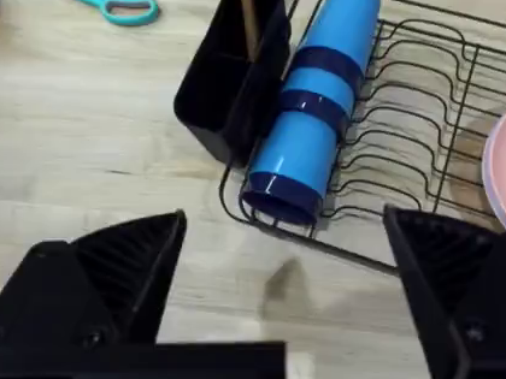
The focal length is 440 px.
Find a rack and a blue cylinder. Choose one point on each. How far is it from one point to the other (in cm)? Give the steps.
Rack: pixel (454, 70), depth ≈ 50.6 cm
Blue cylinder: pixel (288, 182), depth ≈ 38.1 cm
Gap across the image ≈ 23.2 cm
Depth gap = 50.6 − 38.1 = 12.5 cm
Straight-line distance = √(gap across the image² + depth gap²) = √(23.2² + 12.5²) = 26.4 cm
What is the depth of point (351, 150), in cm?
48.4
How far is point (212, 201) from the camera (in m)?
0.481
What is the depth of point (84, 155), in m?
0.506
